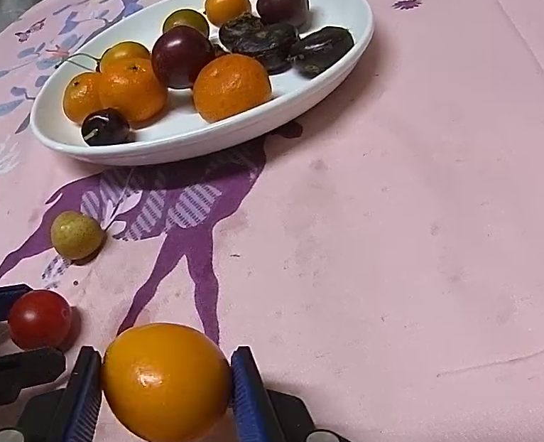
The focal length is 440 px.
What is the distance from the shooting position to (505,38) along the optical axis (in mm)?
251

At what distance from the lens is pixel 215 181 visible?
0.742ft

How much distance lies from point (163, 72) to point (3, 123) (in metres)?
0.238

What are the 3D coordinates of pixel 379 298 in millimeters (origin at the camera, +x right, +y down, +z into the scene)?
(41, 28, 159)

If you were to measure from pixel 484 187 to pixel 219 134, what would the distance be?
126mm

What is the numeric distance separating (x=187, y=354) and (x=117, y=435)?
0.220 feet

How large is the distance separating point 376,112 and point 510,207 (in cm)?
9.3

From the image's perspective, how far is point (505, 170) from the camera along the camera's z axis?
0.182m

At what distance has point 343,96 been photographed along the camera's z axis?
0.812 feet

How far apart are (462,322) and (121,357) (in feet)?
0.374

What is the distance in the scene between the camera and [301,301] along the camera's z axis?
166mm

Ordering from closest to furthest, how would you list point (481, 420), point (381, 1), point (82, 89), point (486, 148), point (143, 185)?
point (481, 420)
point (486, 148)
point (143, 185)
point (82, 89)
point (381, 1)

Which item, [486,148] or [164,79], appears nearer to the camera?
[486,148]

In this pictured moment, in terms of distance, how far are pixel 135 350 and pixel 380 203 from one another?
4.90 inches

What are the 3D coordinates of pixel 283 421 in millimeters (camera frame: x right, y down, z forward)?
(4, 42, 86)

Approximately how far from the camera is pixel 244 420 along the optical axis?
0.097 m

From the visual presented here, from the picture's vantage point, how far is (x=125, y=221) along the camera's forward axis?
0.737 feet

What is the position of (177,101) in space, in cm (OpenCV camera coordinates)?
(-6.1, -8.1, 28.3)

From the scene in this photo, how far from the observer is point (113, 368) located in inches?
4.17

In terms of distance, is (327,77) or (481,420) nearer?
(481,420)

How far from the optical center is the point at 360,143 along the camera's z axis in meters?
0.218

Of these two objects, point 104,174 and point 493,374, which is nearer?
point 493,374

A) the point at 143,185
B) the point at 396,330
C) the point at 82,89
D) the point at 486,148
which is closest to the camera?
the point at 396,330
